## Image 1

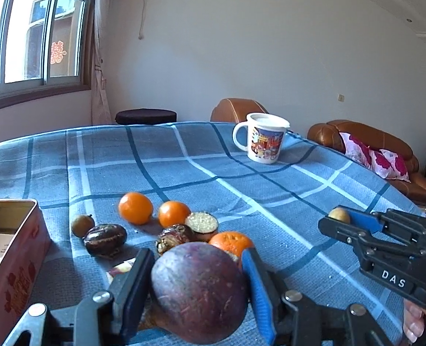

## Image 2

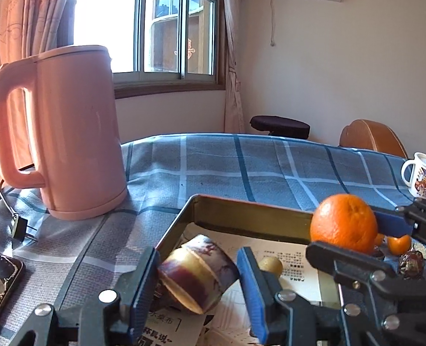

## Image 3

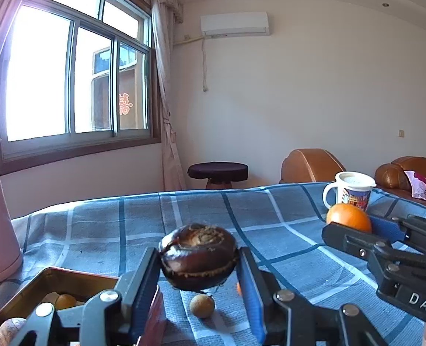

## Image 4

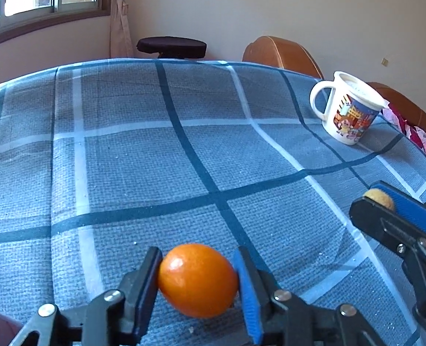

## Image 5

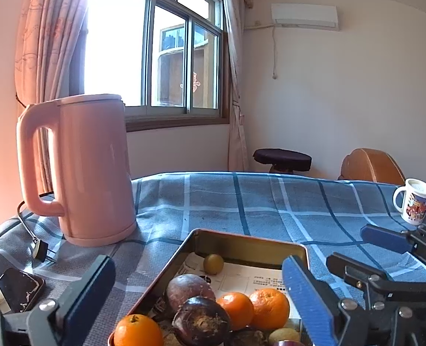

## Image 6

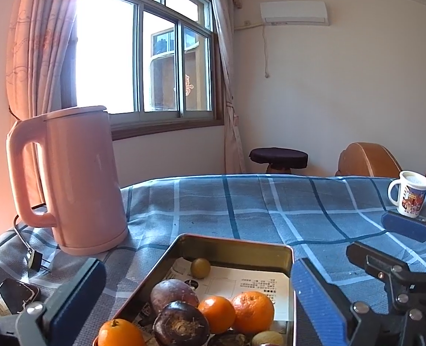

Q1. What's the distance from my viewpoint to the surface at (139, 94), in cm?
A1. 140 cm

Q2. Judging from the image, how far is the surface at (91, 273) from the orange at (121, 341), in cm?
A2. 8 cm

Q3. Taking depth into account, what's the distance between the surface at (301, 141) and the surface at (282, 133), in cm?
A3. 24 cm

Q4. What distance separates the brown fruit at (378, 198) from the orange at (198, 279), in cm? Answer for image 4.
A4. 11 cm

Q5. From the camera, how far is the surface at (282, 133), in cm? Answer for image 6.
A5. 250 cm

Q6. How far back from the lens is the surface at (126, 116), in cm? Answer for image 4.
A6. 22 cm

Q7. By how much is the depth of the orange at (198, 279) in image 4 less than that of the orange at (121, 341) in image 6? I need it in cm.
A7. 3 cm

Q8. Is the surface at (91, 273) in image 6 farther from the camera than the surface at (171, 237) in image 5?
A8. no

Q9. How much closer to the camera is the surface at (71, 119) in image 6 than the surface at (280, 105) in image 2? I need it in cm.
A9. 215 cm

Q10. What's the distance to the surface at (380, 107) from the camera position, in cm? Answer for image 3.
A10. 207 cm

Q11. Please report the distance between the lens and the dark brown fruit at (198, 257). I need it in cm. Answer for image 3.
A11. 10 cm

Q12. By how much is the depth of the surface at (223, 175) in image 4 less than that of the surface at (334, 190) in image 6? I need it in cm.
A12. 28 cm

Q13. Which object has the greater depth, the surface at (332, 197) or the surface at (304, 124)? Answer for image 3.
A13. the surface at (304, 124)

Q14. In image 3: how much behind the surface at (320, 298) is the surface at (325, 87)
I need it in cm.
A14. 199 cm

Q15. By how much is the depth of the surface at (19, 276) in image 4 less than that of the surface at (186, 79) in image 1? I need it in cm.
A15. 224 cm

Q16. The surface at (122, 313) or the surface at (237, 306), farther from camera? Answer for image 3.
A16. the surface at (237, 306)

